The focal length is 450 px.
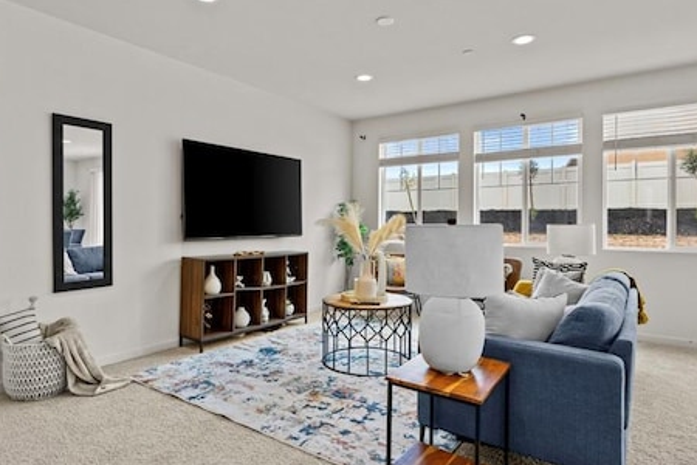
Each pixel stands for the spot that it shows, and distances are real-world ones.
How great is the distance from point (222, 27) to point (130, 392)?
273cm

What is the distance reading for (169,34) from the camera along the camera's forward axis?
355 cm

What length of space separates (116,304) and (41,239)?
806 millimetres

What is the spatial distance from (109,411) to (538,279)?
3.41 m

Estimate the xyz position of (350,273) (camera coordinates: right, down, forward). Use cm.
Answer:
(3, 59, 654)

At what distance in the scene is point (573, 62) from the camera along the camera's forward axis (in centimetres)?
419

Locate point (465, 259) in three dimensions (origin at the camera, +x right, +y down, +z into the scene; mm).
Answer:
(439, 101, 1698)

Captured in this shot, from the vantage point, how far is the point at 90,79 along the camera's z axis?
11.5 feet

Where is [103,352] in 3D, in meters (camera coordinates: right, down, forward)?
(-1.99, 0.97, 3.61)

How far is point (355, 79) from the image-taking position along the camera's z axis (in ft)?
15.4

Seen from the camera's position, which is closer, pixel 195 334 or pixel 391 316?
pixel 195 334

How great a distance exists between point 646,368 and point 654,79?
9.10 feet

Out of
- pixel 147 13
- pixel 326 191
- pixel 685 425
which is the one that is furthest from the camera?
pixel 326 191

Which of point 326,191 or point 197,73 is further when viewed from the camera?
point 326,191

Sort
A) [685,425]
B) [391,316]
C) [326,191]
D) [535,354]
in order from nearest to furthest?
[535,354] < [685,425] < [391,316] < [326,191]

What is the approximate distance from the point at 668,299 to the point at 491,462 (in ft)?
10.9

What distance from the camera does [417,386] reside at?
1710 mm

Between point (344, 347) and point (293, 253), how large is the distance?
4.15 ft

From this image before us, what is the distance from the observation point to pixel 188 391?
3.04m

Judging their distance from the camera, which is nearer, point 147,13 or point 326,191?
point 147,13

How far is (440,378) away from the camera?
70.0 inches

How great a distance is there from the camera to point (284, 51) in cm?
393

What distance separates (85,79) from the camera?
3.46 m
